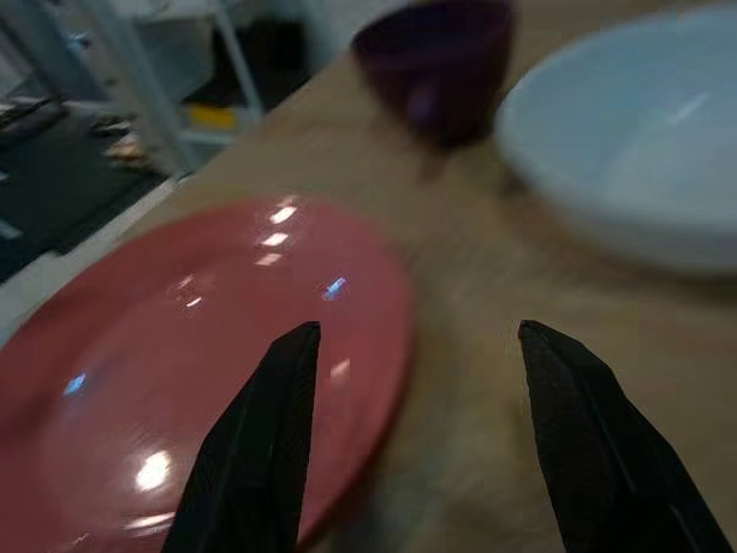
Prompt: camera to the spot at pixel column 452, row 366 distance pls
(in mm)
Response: I'd estimate 169mm.

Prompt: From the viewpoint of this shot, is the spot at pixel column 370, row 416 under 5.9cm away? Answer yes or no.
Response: No

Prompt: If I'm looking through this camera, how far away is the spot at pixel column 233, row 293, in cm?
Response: It's about 23.4cm away.

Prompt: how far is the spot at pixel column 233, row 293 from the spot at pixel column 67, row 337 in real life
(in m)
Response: About 0.080m, straight-line.

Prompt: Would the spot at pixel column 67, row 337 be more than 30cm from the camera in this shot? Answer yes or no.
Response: No

